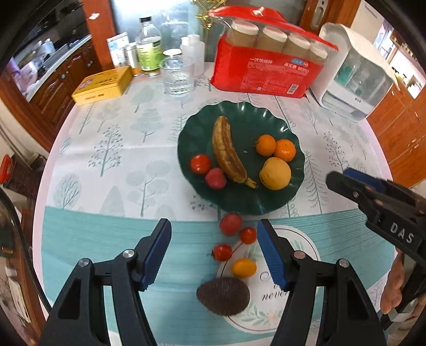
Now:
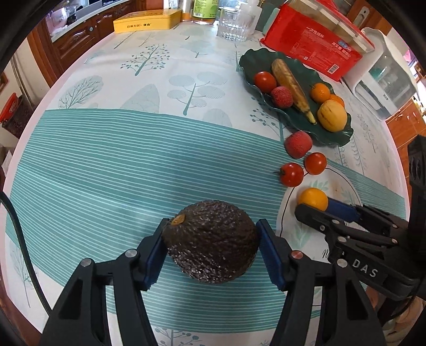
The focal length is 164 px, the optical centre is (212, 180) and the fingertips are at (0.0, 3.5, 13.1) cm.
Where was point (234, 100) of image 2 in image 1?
[177, 190]
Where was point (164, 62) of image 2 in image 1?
[119, 156]
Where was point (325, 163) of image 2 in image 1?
[255, 234]
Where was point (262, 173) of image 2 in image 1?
[200, 256]
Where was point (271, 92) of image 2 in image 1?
[205, 178]
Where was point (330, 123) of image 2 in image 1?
[270, 185]
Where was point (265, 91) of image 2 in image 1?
[201, 176]
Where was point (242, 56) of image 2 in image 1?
[184, 126]
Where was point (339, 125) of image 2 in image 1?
[280, 186]
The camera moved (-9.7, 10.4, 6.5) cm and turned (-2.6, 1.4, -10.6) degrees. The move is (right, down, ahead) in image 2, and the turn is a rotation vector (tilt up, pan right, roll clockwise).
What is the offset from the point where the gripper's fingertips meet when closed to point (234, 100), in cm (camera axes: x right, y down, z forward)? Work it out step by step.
In image 1: (177, 190)
Lens distortion: too large to triangulate
Depth ~ 20.5 cm
Right of the camera ~ 3.1 cm
Down from the camera ~ -11.0 cm
Offset = (right, down, depth) - fingertips = (3.1, -11.0, 20.5) - (0.0, 3.5, 13.1) = (3.1, -14.5, 7.4) cm
If I closed now, would that point be between the fingertips? no
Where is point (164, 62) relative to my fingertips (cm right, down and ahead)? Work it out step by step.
In image 1: (119, 156)
Lens distortion: too large to triangulate
Depth ~ 21.6 cm
Right of the camera ~ -8.1 cm
Down from the camera ~ -19.9 cm
Offset = (right, down, depth) - fingertips = (-8.1, -19.9, 21.6) - (0.0, 3.5, 13.1) = (-8.1, -23.4, 8.5) cm
If I closed now, would that point be between the fingertips? no
